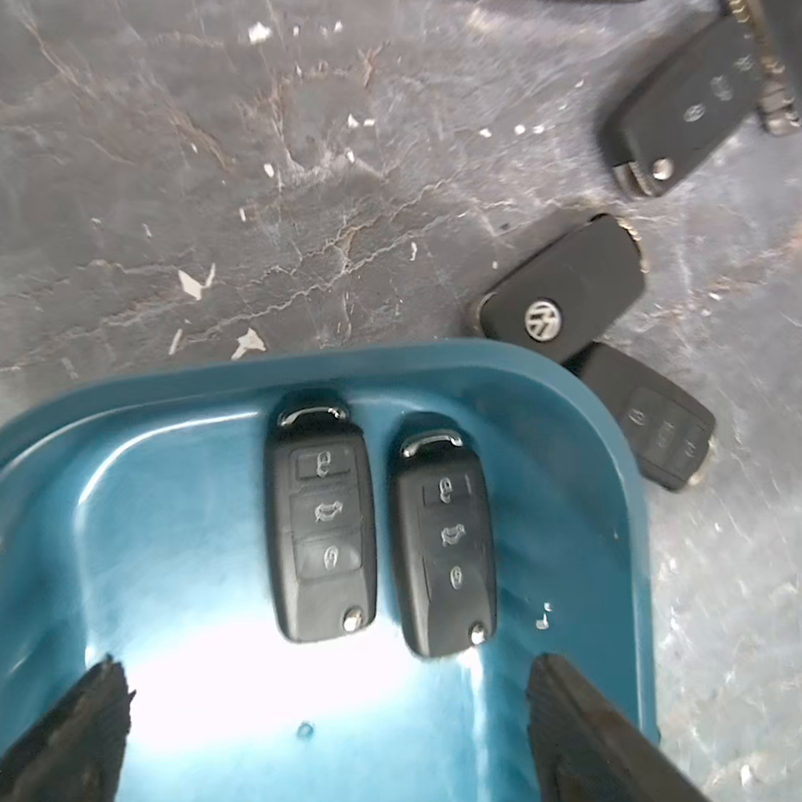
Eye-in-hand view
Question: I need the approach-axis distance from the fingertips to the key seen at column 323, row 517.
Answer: 6.2 centimetres ahead.

